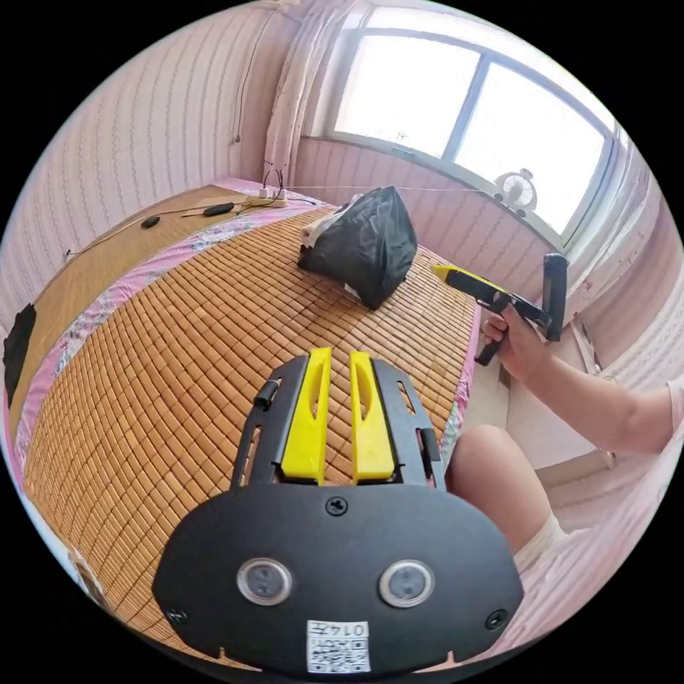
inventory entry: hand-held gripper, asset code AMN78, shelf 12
- Estimate the camera's range to pixel (425, 214). In inches, please. Format: JSON
- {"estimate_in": 48.6}
- Which object lies further away from the lens, the bamboo mat located at (179, 356) or the spot located at (366, 245)? Format: JSON
- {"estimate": "spot located at (366, 245)"}
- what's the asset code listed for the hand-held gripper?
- AMN78
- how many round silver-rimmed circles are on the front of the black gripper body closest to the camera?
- two of them
- Determine whether pixel (219, 384) or pixel (243, 199) is closer to the camera. Format: JSON
- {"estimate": "pixel (219, 384)"}
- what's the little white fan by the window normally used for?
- it's used to blow air around and keep people cool.
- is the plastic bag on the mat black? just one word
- yes
